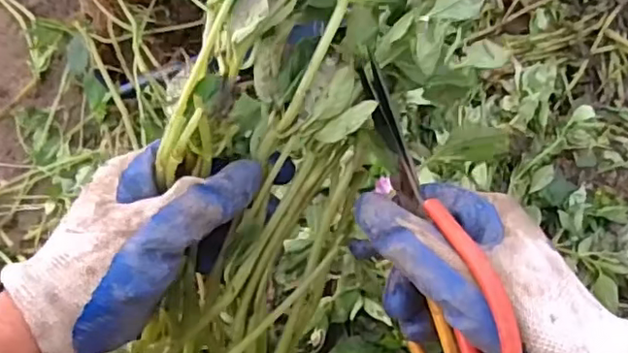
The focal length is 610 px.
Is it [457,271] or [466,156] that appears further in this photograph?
[466,156]

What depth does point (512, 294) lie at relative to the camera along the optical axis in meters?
0.25

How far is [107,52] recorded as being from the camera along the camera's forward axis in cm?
75.3

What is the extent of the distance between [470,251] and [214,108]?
13.8 centimetres

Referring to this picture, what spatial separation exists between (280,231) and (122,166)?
83 mm

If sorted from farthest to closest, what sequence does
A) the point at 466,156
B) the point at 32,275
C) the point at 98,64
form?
the point at 98,64, the point at 466,156, the point at 32,275

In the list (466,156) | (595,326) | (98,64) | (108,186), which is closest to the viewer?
(595,326)

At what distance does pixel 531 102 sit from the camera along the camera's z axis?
2.109 ft

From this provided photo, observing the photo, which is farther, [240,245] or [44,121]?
[44,121]

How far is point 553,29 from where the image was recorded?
2.501 feet

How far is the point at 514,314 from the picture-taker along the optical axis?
0.24m

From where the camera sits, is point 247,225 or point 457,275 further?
point 247,225

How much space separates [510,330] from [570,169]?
512 millimetres

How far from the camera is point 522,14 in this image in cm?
77.0

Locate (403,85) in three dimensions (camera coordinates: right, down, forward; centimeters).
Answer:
(5.1, -5.1, 34.1)

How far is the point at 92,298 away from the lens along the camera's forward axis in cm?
26.4

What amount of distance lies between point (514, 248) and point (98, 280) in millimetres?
180

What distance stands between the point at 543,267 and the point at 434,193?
0.07m

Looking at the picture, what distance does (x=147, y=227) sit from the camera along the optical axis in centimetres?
27.2

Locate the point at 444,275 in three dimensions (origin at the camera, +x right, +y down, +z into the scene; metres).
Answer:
(0.056, 0.043, 0.255)

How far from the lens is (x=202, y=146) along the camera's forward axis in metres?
0.30

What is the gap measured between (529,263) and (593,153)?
518 millimetres

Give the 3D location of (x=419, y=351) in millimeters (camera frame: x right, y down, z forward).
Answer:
(58, 96, 324)
